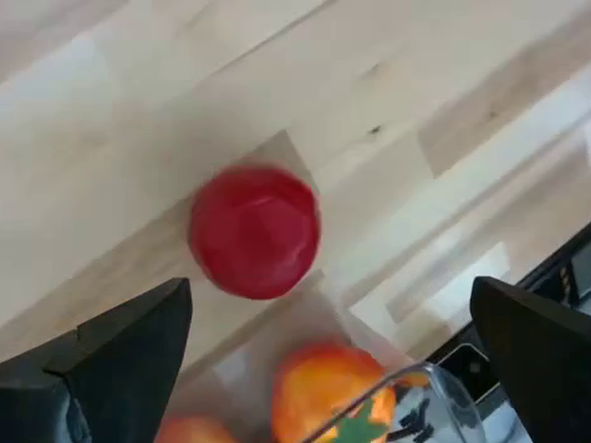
How wide does the red fruit at pixel column 254, row 225 measure, in cm?
Answer: roughly 6.2 cm
How far are the red fruit at pixel column 254, row 225 and the orange tomato at pixel column 331, row 371 from each other, in cm?
Answer: roughly 11.1 cm
What is the depth value of the orange tomato at pixel column 331, row 371, in cm?
Answer: roughly 23.6 cm
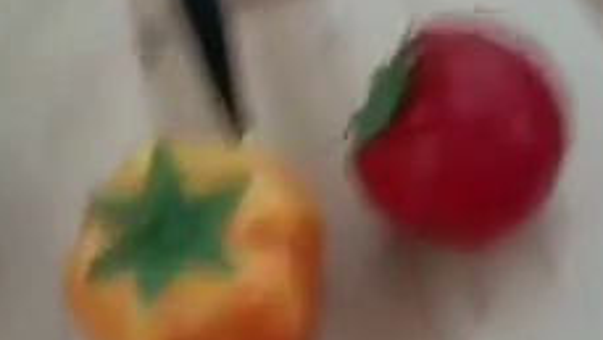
What is the depth value of the red fruit at pixel column 462, row 135, in cm?
Answer: roughly 24.3 cm
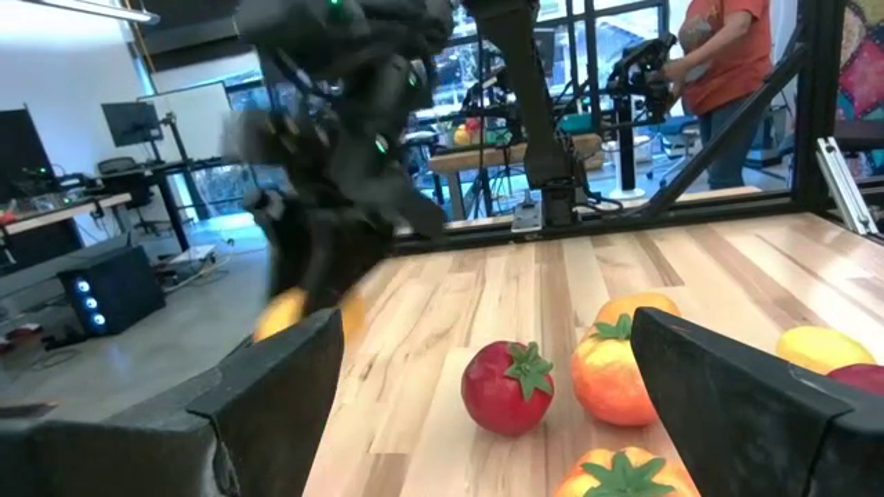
What is the depth value of the green leafy cap at pixel column 529, row 370, in cm?
Answer: roughly 32.1 cm
